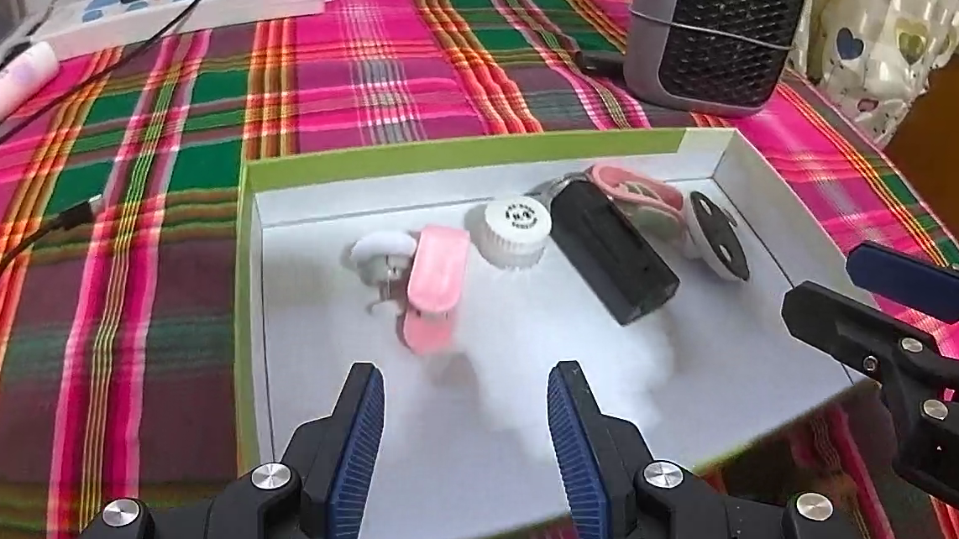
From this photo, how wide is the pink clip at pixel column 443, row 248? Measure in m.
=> 0.017
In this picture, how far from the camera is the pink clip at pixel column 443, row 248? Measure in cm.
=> 18.0
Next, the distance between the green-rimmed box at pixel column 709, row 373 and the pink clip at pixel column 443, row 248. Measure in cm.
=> 11.4
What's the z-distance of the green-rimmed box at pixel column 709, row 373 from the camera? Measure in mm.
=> 181
